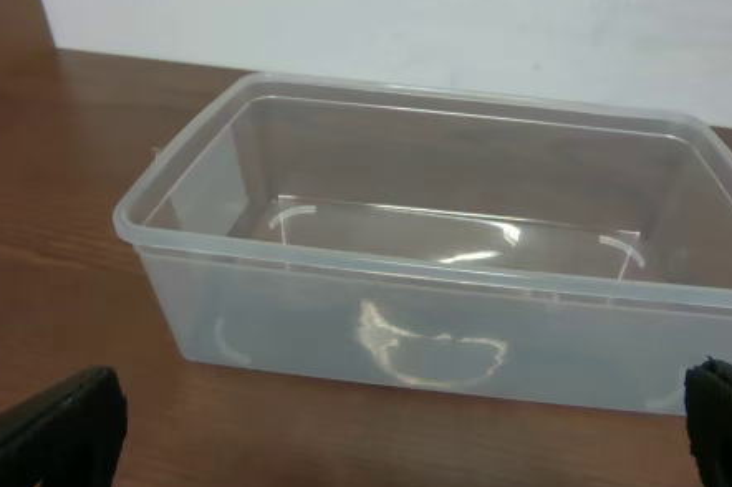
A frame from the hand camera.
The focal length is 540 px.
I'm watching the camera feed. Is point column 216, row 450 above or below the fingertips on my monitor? below
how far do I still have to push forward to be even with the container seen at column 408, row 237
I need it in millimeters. 275 millimeters
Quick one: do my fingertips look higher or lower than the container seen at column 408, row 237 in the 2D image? lower
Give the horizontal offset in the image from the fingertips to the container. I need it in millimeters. 13 millimeters to the left
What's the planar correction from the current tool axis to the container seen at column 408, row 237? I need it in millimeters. 13 millimeters to the left, 129 millimeters down
